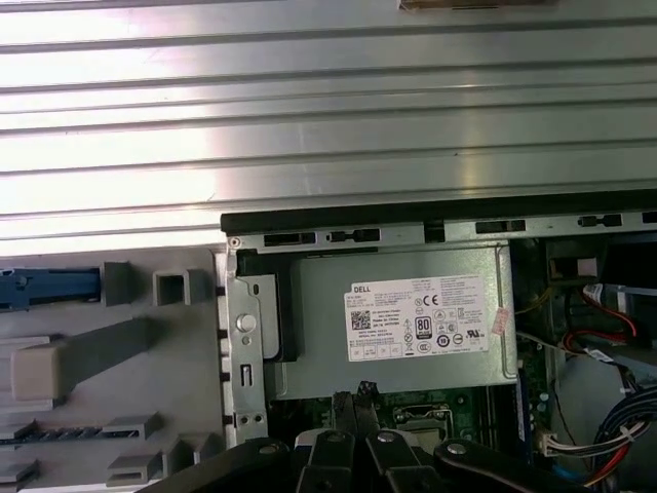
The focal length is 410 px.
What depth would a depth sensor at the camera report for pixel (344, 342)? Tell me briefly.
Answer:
0.220 metres, roughly.
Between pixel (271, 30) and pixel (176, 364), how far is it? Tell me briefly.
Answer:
Around 0.325 metres, point to point.
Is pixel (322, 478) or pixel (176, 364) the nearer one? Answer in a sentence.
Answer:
I'd say pixel (322, 478).
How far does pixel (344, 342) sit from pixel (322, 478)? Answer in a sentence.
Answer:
I'd say 0.133 metres.
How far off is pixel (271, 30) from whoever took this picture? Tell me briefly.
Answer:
Roughly 0.384 metres from the viewpoint.
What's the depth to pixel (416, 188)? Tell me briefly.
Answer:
Approximately 0.384 metres.
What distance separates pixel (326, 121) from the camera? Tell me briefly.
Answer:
0.384 metres.
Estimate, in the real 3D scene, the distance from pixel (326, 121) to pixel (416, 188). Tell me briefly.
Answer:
roughly 0.105 metres
